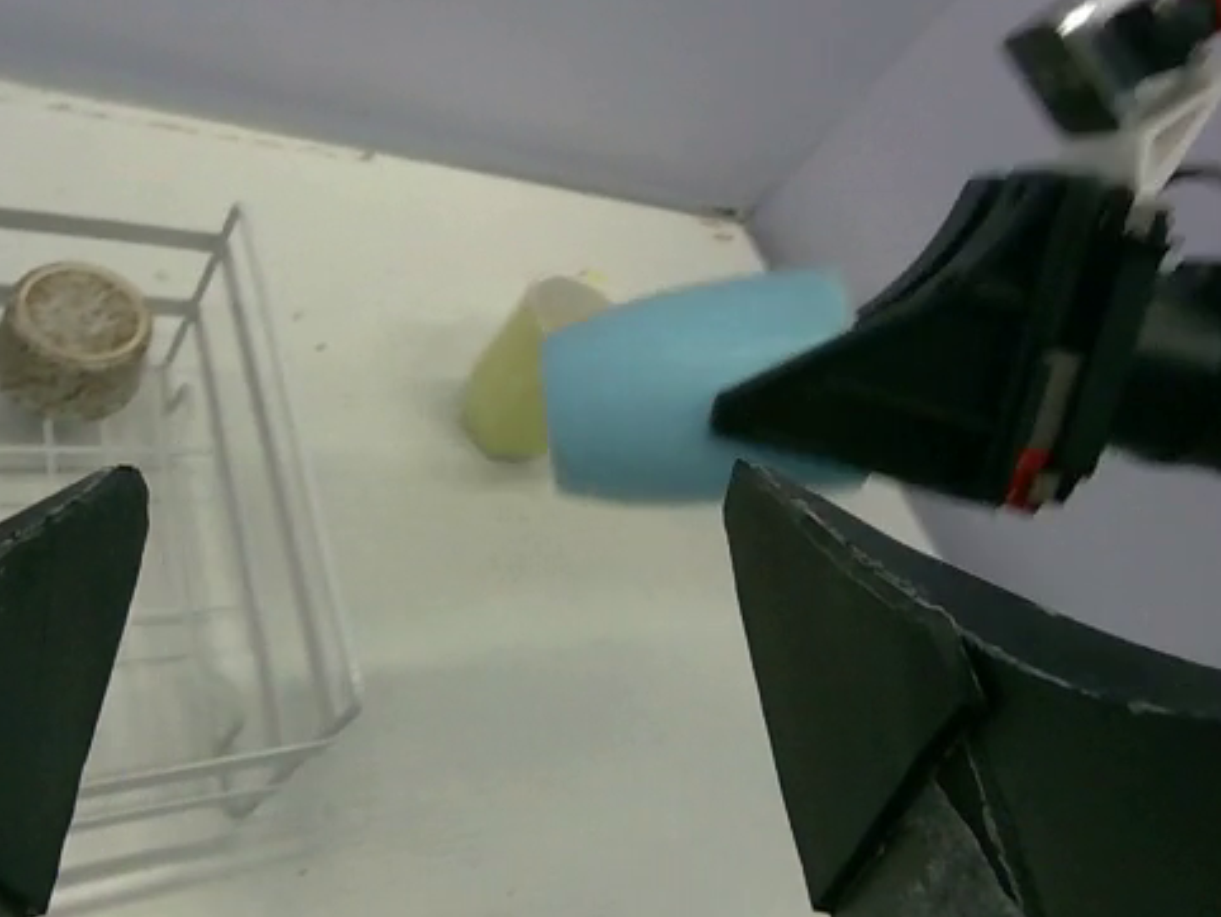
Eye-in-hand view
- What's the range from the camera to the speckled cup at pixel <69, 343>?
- ~17.6 inches.
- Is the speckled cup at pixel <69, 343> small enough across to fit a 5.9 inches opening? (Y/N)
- Y.
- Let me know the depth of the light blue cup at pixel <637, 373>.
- ~12.6 inches.
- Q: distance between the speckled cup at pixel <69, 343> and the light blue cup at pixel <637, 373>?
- ~10.6 inches.
